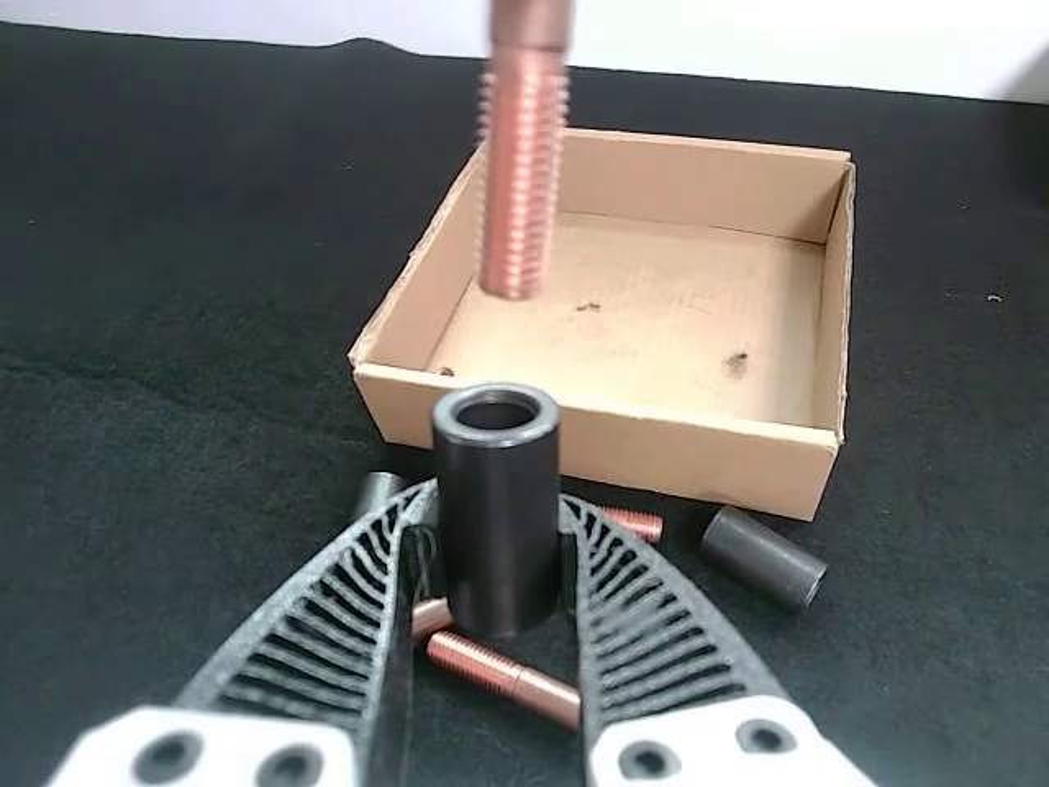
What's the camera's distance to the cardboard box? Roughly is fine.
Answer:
0.27 m.
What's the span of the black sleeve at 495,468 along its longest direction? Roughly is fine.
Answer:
0.04 m.
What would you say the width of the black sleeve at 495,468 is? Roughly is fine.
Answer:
0.02 m.
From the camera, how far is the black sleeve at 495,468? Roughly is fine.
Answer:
0.11 m.
